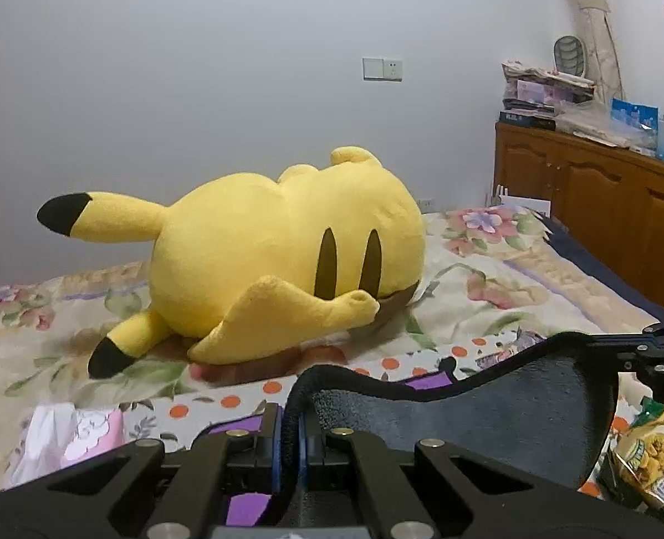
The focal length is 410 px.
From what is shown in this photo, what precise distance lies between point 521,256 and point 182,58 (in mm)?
1266

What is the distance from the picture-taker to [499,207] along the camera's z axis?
1.03m

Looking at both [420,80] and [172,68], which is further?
[420,80]

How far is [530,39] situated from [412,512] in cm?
222.8

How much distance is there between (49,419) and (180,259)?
25.4 centimetres

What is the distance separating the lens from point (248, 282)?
0.47 meters

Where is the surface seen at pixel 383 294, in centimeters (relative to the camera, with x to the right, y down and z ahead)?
(7.0, 3.4, 55.2)

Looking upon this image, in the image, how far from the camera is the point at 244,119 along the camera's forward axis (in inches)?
56.70

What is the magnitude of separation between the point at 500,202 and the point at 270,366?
1.51 metres

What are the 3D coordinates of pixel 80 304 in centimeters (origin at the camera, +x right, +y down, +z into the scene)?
(-45.2, 5.3, 64.5)

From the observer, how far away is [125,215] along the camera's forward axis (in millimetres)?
453

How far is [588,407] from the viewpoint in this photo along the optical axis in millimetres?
212

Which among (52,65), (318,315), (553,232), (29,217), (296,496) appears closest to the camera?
(296,496)

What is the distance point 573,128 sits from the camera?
136.2 centimetres

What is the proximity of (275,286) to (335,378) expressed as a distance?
25.9 cm

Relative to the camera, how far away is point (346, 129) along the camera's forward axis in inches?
62.27

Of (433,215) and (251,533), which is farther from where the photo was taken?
(433,215)

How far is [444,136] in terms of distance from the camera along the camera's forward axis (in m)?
1.73

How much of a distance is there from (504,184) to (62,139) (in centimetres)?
187.9

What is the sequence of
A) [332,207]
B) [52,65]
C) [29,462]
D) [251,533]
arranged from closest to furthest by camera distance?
[251,533]
[29,462]
[332,207]
[52,65]

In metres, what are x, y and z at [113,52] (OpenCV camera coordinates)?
(-0.745, -0.807, 1.176)

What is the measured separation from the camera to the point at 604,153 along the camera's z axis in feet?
3.99

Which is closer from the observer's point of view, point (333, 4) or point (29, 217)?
point (29, 217)
